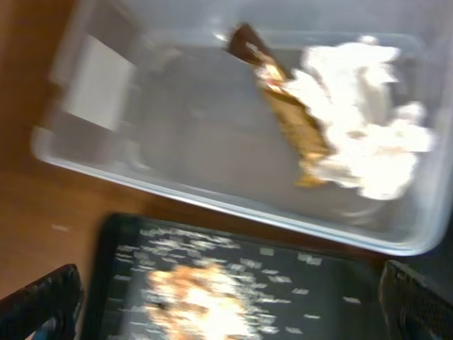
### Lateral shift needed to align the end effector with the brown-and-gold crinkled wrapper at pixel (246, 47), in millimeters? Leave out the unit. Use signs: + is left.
-12

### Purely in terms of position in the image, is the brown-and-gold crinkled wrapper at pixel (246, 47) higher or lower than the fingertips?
higher

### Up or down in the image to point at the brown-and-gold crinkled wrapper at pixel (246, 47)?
up

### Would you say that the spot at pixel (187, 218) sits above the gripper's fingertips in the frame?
yes

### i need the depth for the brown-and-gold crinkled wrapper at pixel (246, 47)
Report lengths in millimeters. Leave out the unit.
287

